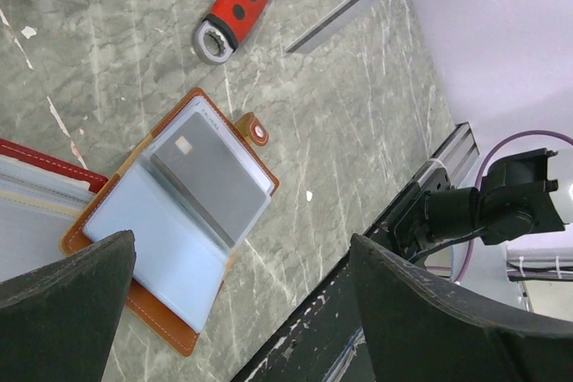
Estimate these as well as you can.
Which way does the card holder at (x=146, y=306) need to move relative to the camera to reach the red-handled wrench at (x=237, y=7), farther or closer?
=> Farther.
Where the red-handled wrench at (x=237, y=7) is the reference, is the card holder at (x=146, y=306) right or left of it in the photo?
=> Left.
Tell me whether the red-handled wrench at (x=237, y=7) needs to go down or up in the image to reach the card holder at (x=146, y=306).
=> Down.
